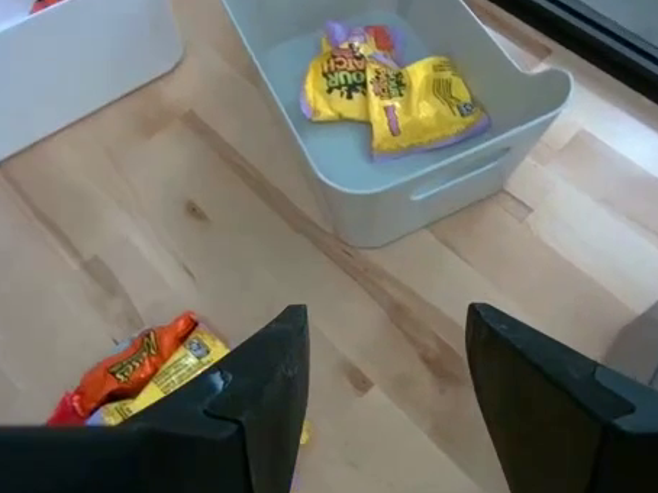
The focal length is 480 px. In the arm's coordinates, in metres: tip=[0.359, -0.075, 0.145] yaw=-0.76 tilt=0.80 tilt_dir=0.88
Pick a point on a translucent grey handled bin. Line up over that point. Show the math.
Translucent grey handled bin: at (389, 196)
Going straight down, the gripper lands at: (397, 408)
Error right in the picture ~ -0.001 m
Error up in the picture ~ 0.086 m
Picture right, in the arm's axes = (cos(yaw), sin(yaw)) = (cos(-0.76), sin(-0.76)) = (0.725, -0.689)
Picture up, in the arm's axes = (-sin(yaw), cos(yaw)) = (0.689, 0.725)
Move = error right * picture right + error up * picture up = -0.001 * (0.725, -0.689) + 0.086 * (0.689, 0.725) = (0.059, 0.063) m
Target = tip + move = (0.359, -0.075) + (0.059, 0.063) = (0.418, -0.012) m
Length of the move = sqrt(0.059**2 + 0.063**2) = 0.086 m
Lined up to begin with (within 0.02 m)? 0.086 >= 0.02, so no
